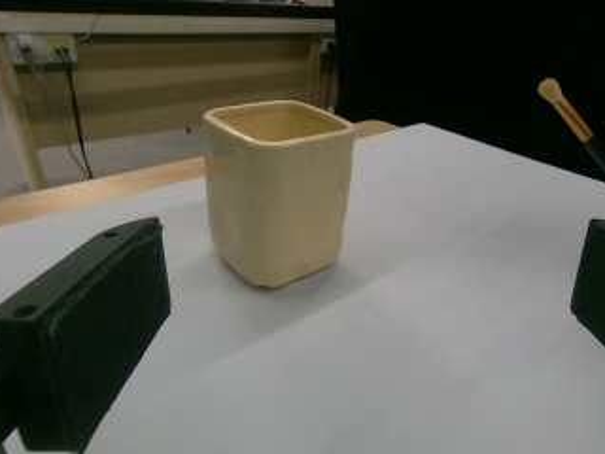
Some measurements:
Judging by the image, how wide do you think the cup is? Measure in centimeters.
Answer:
approx. 9.7 centimeters
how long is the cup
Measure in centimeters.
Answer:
approx. 14.0 centimeters
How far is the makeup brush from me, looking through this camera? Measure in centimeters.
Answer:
approx. 25.7 centimeters
